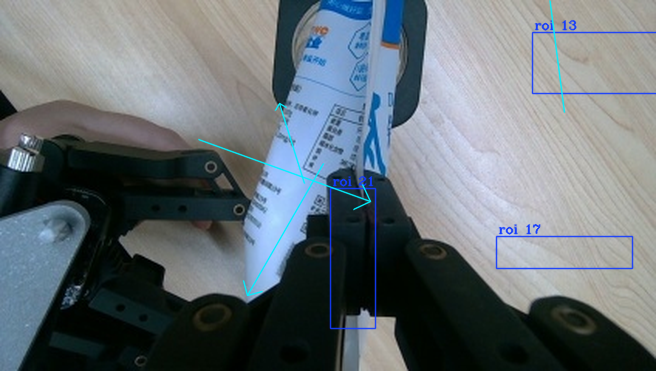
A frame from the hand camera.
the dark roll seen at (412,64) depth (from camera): 0.165 m.
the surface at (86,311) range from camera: 0.140 m.
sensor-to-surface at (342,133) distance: 0.123 m.
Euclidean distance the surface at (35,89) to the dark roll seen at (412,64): 0.260 m.
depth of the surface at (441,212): 0.254 m.
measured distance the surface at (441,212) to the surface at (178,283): 0.204 m.
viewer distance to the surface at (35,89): 0.238 m.
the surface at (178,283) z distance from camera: 0.250 m.
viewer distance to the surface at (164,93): 0.241 m.
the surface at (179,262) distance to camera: 0.248 m.
